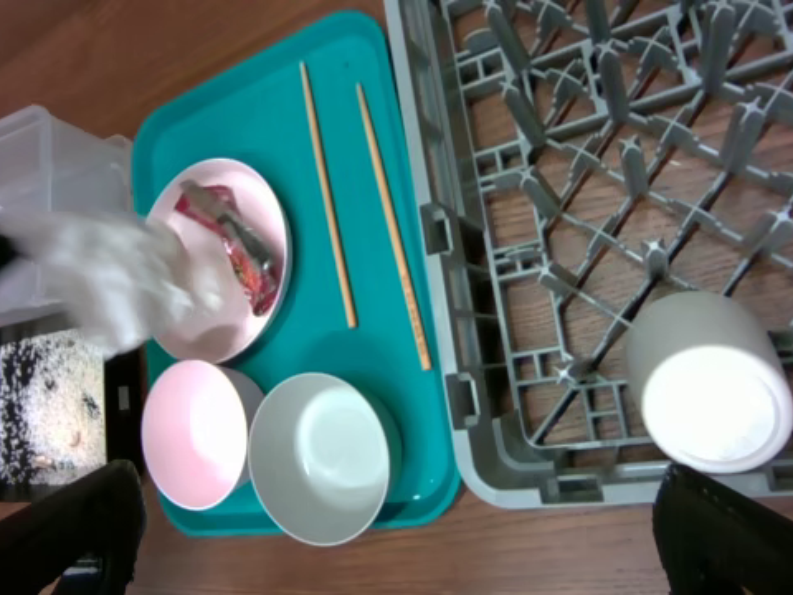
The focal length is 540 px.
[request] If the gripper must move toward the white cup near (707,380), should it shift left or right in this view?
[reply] Right
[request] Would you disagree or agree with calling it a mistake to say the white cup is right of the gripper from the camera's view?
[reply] Disagree
